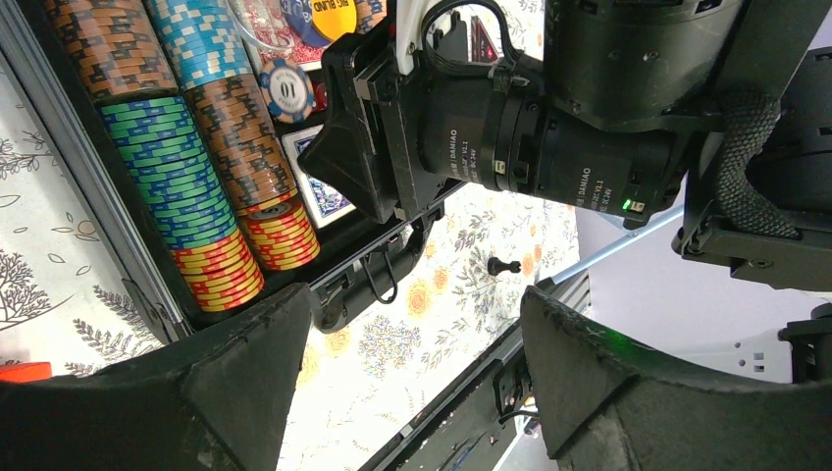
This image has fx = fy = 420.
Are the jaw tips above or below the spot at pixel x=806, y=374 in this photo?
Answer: Above
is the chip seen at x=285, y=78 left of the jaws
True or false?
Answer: True
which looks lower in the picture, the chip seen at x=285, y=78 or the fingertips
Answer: The fingertips
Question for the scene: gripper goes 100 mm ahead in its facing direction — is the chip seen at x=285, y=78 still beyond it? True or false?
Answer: True
